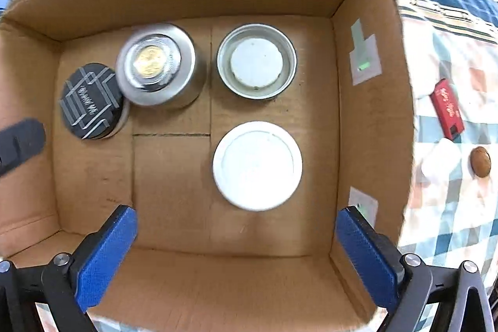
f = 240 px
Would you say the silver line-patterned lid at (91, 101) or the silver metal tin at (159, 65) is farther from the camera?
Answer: The silver line-patterned lid.
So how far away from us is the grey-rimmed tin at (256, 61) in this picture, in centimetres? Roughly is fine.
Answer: 18 cm.
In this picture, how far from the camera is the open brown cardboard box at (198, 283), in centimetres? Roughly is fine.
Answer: About 17 cm.
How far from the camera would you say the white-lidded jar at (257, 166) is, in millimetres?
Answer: Maybe 173 mm.
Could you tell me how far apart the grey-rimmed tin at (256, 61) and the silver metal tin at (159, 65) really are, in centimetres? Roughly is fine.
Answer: Roughly 8 cm.
